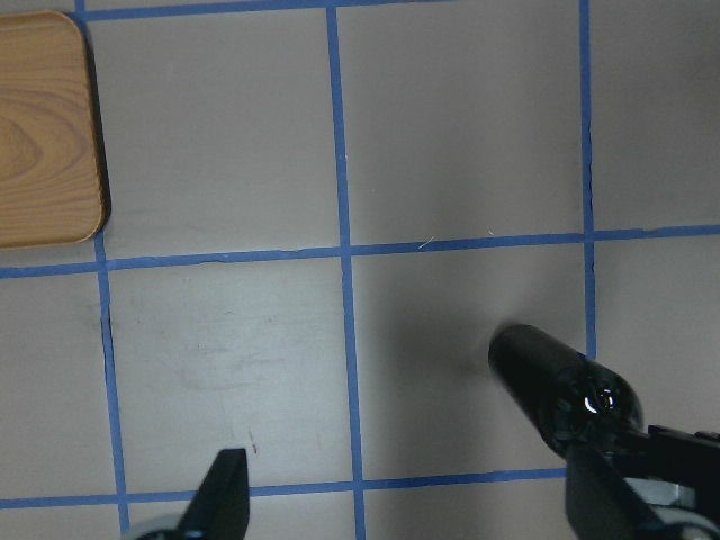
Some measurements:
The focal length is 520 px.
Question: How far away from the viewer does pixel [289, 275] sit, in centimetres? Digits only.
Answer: 51.4

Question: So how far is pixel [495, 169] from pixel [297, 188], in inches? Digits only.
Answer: 7.7

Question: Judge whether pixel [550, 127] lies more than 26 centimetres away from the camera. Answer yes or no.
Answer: yes

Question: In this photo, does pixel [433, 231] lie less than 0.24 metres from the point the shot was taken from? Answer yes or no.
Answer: no

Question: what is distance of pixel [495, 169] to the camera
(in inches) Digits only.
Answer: 20.0

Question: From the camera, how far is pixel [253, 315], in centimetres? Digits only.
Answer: 51.7

